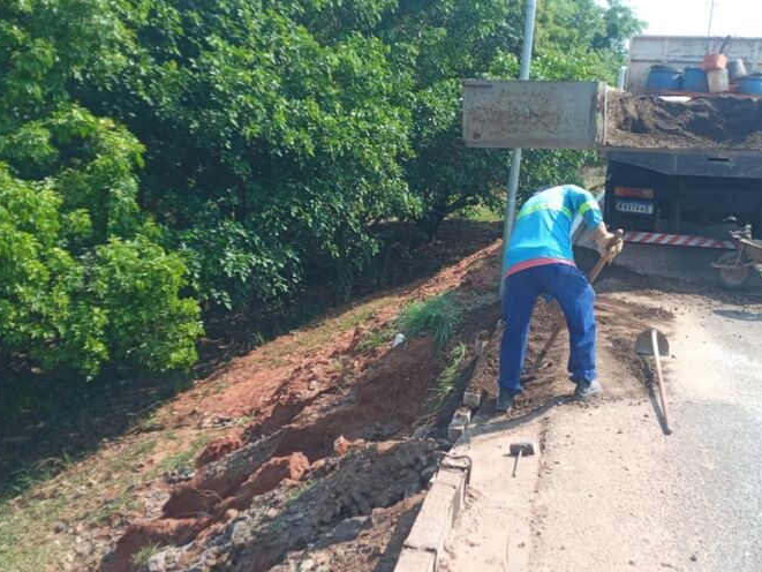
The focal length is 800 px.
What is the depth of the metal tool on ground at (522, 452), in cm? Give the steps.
Edges: (516, 442), (516, 476)
True span ≈ 18.7 cm
Span in the image = 476 − 442 = 34 px
Depth = focal length × true span / span in the image = 800 × 18.7 / 34 = 440.0 cm
